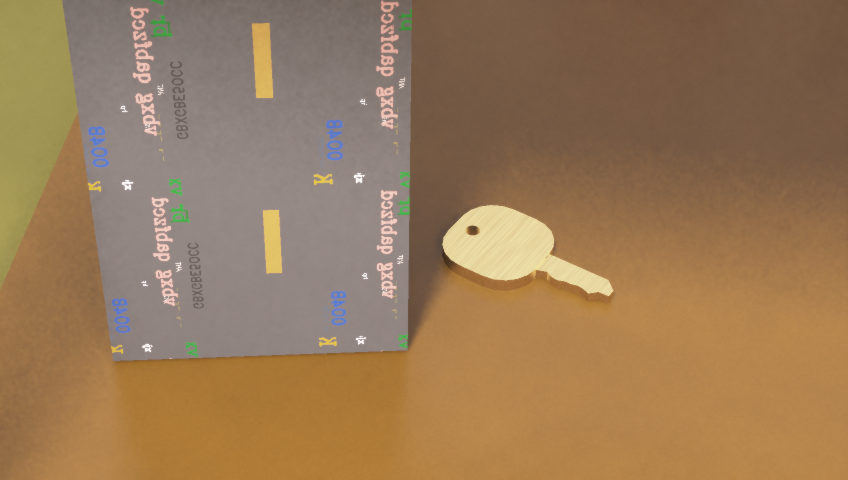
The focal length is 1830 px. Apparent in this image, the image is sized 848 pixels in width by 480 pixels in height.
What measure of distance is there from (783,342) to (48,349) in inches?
7.33

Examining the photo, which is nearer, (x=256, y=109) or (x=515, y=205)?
(x=256, y=109)

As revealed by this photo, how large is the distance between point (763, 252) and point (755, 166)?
36 millimetres

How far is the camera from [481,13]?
1.873ft

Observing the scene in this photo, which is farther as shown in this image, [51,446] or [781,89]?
[781,89]

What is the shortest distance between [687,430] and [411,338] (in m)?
0.074

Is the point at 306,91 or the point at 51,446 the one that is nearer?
the point at 306,91

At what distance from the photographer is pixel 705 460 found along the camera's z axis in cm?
43.5

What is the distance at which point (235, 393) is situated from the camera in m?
0.449

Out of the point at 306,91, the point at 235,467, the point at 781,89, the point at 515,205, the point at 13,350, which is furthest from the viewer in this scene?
the point at 781,89

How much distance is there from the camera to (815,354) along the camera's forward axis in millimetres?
462

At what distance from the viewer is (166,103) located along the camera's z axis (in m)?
0.403

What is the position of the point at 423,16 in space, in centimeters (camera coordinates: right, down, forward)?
(0.0, -7.0, 56.9)

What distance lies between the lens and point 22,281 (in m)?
0.477

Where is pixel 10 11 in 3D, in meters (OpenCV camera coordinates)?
(-0.133, -0.073, 0.586)

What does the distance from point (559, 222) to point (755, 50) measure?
0.339ft

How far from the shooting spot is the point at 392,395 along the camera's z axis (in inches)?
17.69

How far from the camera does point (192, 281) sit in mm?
439

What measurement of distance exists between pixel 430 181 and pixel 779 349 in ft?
0.359

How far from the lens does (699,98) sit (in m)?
0.540

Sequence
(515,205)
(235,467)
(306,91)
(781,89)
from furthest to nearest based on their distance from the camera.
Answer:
(781,89) → (515,205) → (235,467) → (306,91)

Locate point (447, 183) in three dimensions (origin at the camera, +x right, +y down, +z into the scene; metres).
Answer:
(0.007, -0.016, 0.510)

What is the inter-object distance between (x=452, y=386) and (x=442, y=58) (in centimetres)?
13.6
